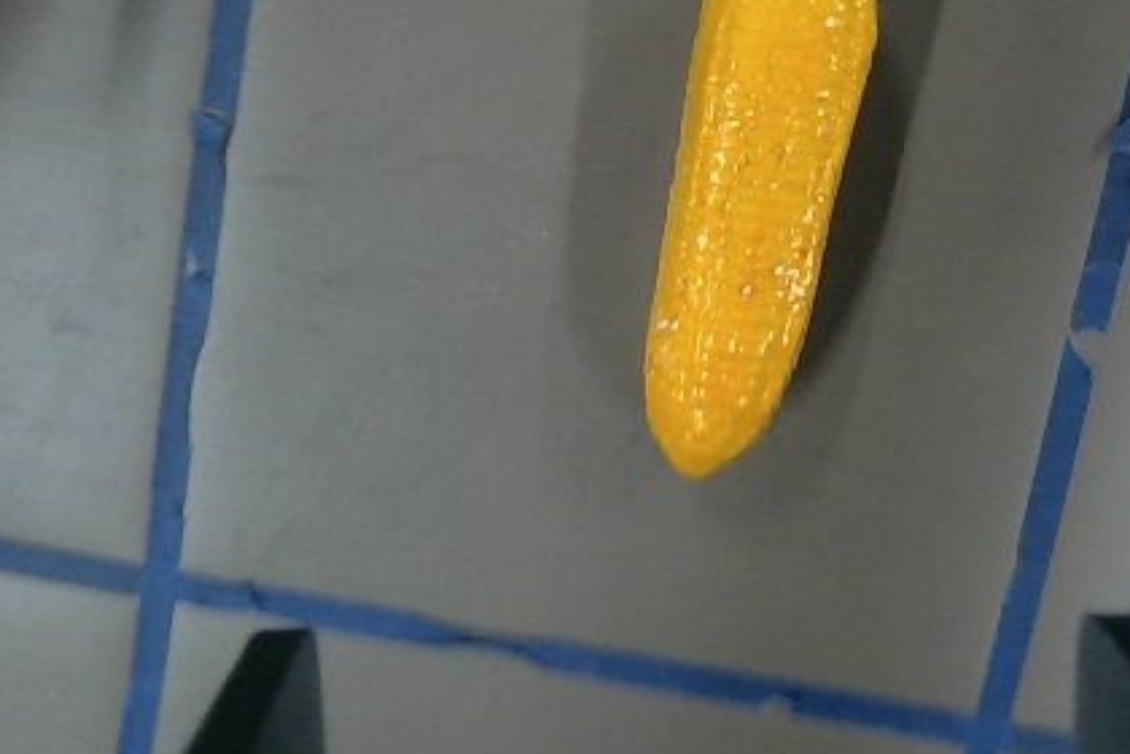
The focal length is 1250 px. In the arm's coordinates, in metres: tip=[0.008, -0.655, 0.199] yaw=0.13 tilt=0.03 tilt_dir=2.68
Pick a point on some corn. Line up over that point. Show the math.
Corn: pixel (786, 41)
Going straight down, the gripper lands at: (661, 381)
Error right in the image ~ 0.030 m
Error up in the image ~ 0.082 m
Image right, in the arm's axes = (cos(yaw), sin(yaw)) = (cos(0.13), sin(0.13)) = (0.992, 0.130)
Image up, in the arm's axes = (-sin(yaw), cos(yaw)) = (-0.130, 0.992)
Move = error right * image right + error up * image up = 0.030 * (0.992, 0.130) + 0.082 * (-0.130, 0.992) = (0.019, 0.085) m
Goal = tip + move = (0.008, -0.655) + (0.019, 0.085) = (0.027, -0.570) m
Length of the move = sqrt(0.019**2 + 0.085**2) = 0.087 m
Lined up to begin with (within 0.02 m)? 0.087 >= 0.02, so no
